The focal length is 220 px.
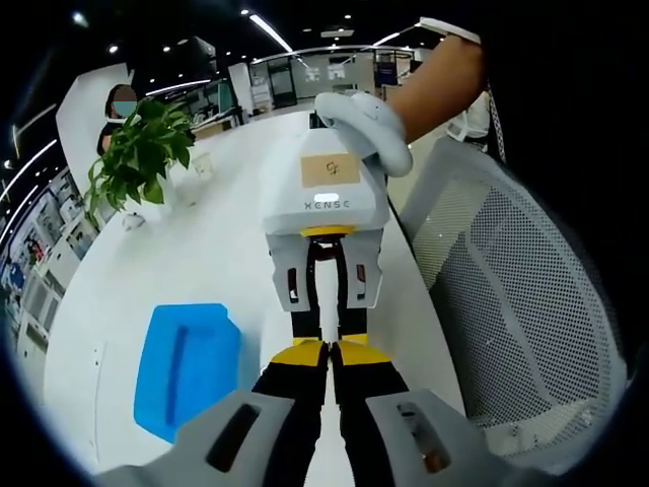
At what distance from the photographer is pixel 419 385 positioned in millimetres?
166

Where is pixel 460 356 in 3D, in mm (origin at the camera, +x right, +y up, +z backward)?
(180, -152, -220)

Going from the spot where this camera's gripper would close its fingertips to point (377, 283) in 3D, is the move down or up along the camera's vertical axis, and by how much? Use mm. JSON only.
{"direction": "up", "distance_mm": 29}

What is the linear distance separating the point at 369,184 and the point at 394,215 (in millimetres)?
286

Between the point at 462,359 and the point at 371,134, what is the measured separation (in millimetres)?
289

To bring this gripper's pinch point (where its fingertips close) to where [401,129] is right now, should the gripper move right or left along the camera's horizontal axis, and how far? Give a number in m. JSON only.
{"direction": "right", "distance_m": 0.033}

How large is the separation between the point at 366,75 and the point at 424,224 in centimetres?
595.7

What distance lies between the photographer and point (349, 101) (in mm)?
87

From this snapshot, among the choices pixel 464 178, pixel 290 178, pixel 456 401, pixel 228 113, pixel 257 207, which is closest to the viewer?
pixel 290 178

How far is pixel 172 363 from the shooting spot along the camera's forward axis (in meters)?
0.193

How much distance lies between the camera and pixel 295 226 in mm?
94

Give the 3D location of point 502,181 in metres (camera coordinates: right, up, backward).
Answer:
(0.202, 0.074, -0.179)

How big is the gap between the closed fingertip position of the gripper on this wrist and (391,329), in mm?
127

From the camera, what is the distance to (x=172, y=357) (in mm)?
199

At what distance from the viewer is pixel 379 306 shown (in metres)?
0.240

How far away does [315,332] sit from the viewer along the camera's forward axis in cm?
15.6

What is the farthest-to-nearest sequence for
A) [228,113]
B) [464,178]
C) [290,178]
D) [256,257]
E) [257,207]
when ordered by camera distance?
[228,113]
[257,207]
[256,257]
[464,178]
[290,178]

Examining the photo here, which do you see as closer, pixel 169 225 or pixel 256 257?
pixel 256 257

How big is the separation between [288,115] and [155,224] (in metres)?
1.231

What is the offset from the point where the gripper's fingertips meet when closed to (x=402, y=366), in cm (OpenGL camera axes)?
(7.2, -6.7, -6.9)

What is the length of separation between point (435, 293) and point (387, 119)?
12.85 inches

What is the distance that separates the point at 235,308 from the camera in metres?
0.259

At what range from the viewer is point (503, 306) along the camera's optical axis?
17.1 centimetres

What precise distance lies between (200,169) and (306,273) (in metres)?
0.638

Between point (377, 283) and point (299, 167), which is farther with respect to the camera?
point (377, 283)

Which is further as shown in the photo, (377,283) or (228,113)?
(228,113)

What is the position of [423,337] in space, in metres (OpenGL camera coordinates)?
(0.105, -0.102, -0.203)
